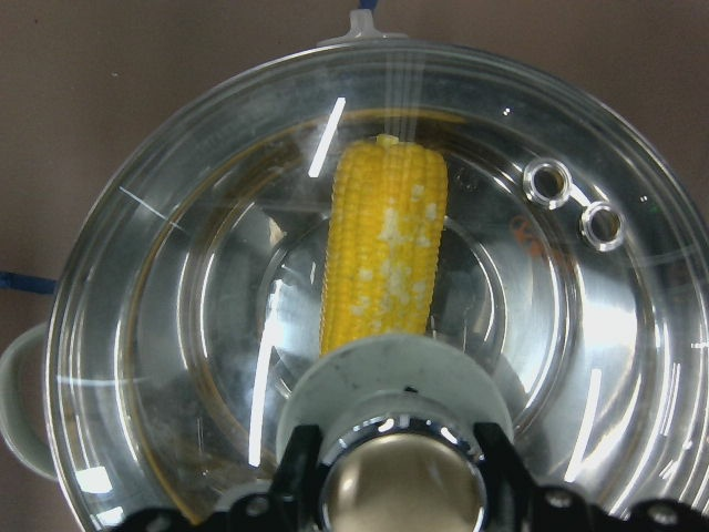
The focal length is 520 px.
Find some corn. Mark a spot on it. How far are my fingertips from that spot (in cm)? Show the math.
Where the fingertips would meet: pixel (394, 451), depth ≈ 16.0 cm
Corn: pixel (390, 191), depth ≈ 21.4 cm
Ahead = object depth − fingertip depth = 21.4 − 16.0 = 5.4 cm
Right of the fingertips ≈ 0.2 cm
Down from the fingertips ≈ -8.9 cm
Distance = √(ahead² + right² + down²) = √(5.4² + 0.2² + (-8.9)²) = 10.4 cm
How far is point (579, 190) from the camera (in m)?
0.193
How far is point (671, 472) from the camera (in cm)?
19.8
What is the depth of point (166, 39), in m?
0.290
